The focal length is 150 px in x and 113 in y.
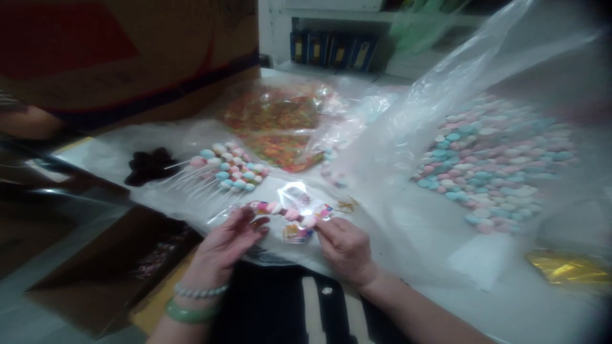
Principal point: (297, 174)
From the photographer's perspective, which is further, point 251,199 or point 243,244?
point 251,199

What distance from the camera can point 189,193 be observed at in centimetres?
36.4

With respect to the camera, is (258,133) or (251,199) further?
(258,133)

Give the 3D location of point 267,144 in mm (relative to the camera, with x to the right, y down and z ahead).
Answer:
(-97, -127, 493)

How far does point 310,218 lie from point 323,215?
0.093 m

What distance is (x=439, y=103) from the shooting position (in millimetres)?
186

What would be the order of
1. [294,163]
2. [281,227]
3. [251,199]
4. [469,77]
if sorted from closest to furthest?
[469,77] < [281,227] < [251,199] < [294,163]

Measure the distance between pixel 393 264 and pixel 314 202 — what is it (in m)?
0.224

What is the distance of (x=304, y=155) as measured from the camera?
0.436 m

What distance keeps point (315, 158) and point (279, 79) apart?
63.9cm

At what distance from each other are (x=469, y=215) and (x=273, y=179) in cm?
50.8

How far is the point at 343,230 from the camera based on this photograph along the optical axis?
0.792ft

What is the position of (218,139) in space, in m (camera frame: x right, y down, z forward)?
(-0.245, -0.141, 0.471)

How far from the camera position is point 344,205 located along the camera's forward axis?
1.243 feet

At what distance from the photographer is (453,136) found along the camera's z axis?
1.285ft

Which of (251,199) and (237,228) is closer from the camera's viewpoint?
(237,228)

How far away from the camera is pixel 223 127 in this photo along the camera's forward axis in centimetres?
51.9

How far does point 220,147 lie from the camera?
1.262 ft

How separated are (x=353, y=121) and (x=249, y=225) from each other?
1.494 feet

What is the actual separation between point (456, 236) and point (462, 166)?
0.236 meters

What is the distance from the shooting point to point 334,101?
20.19 inches

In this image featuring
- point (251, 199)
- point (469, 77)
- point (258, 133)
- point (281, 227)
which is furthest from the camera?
point (258, 133)

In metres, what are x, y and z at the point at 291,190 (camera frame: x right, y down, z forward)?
(-0.015, 0.058, 0.404)
